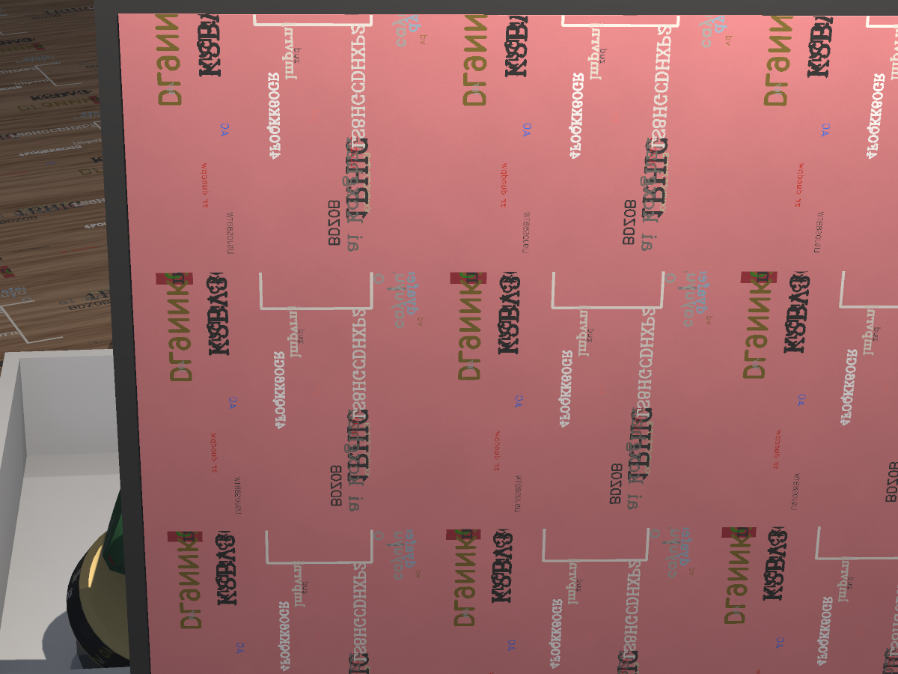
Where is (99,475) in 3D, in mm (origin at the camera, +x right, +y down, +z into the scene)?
(-230, 92, 1425)

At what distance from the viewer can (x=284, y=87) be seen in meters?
0.836

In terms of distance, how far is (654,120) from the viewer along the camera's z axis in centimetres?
84.8

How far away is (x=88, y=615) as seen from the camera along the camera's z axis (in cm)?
115.9

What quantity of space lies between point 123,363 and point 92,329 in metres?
0.780

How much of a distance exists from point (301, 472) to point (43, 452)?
1.920 feet

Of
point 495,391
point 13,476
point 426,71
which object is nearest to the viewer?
point 426,71

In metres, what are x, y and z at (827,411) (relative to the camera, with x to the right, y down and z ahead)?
(0.158, 0.031, 0.903)

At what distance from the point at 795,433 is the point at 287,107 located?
254 millimetres

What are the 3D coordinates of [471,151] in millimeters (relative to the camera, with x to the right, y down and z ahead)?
(9, -73, 850)

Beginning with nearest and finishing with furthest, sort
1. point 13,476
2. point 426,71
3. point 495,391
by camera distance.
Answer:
point 426,71, point 495,391, point 13,476

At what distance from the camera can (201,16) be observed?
0.823 meters

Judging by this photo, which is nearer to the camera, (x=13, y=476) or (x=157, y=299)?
(x=157, y=299)

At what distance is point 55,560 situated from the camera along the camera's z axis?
132.3 centimetres

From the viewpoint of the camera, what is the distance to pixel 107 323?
65.37 inches

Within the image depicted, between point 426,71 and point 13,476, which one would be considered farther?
point 13,476

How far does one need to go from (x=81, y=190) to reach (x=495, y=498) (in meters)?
1.090

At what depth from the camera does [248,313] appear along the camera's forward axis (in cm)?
87.4

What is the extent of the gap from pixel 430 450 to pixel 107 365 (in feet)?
1.873

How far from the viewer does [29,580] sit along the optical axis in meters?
1.300

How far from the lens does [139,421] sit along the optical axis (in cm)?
89.2
